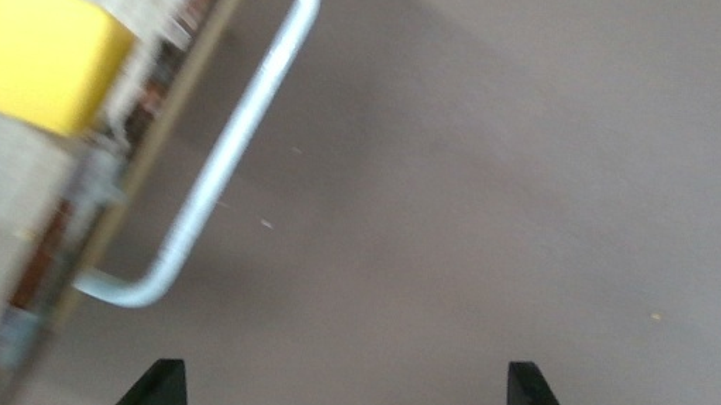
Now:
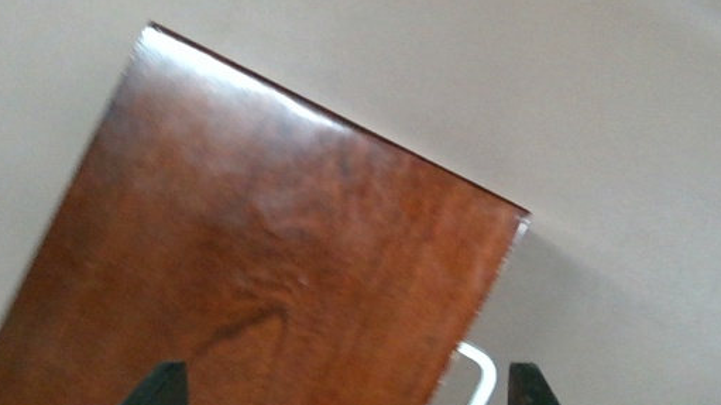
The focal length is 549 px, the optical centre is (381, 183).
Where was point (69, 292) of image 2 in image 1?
out of view
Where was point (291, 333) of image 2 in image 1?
out of view
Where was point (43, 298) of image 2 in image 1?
out of view
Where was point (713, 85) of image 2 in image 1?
out of view
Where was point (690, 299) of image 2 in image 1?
out of view
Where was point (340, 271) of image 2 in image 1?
out of view
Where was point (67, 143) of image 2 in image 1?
out of view
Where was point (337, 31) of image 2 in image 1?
out of view
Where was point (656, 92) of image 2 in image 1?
out of view
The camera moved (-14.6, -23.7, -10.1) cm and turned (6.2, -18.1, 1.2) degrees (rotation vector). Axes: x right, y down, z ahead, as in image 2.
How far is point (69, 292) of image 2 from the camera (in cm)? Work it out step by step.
Match in image 1: out of view, so can't triangulate
Depth: about 33.7 cm
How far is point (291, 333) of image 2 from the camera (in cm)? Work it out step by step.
Match in image 1: out of view, so can't triangulate
Depth: about 31.4 cm
